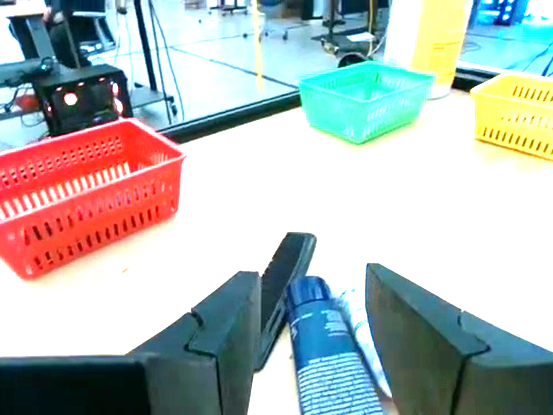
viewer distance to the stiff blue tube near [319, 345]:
7.5 in
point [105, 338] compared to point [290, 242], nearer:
point [105, 338]
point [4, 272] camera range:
10.6 in
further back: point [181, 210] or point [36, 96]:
point [36, 96]
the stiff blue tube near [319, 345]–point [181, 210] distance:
7.6 in
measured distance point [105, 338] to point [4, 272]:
4.4 in
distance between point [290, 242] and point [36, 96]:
95.8 in
